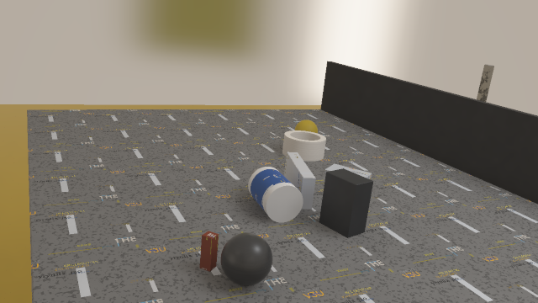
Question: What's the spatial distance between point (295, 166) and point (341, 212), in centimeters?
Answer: approximately 16.5 centimetres

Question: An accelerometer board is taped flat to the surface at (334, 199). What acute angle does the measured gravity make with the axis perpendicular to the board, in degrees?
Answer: approximately 90 deg

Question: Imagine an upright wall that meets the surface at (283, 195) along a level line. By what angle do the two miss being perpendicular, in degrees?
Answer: approximately 90 deg

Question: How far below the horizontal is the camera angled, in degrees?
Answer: approximately 17 deg

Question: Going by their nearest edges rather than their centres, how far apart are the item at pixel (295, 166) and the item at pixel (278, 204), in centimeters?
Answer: approximately 1.8 centimetres

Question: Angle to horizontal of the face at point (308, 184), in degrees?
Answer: approximately 90 deg

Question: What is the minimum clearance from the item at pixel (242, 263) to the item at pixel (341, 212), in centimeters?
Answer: approximately 18.8 centimetres

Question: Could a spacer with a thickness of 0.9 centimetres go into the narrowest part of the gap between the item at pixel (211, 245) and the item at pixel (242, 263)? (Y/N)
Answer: Y

